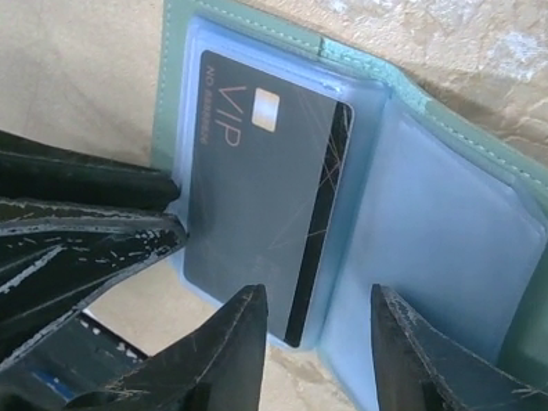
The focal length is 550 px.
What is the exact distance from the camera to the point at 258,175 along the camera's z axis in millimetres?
167

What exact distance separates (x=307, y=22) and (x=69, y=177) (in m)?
0.086

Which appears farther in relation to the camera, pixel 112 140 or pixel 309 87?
pixel 112 140

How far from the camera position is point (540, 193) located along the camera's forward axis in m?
0.126

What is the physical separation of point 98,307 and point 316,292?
0.145 m

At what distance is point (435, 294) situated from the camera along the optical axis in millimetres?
141

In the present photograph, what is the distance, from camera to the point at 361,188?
15.5cm

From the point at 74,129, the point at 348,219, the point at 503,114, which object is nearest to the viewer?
the point at 503,114

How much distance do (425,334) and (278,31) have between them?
0.326 feet

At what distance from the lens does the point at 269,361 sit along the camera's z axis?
214 millimetres

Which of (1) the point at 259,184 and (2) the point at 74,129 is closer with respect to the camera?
(1) the point at 259,184

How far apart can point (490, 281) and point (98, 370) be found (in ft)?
0.749

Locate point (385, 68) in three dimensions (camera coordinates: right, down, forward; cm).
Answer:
(3.0, -3.6, 14.4)

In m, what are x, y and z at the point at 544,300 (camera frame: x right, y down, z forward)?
(0.068, 0.024, 0.130)

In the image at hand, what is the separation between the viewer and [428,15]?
0.135m

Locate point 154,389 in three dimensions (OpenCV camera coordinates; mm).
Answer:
(-17, 26, 78)

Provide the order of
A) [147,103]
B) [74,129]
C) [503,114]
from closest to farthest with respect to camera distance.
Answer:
[503,114] → [147,103] → [74,129]

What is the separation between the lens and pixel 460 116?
13.6 centimetres

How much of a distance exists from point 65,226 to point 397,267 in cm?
9.5

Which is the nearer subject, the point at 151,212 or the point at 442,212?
the point at 442,212

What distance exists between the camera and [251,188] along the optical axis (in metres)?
0.171

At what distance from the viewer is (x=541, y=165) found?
0.128m

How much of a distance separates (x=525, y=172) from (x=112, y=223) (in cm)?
11.6
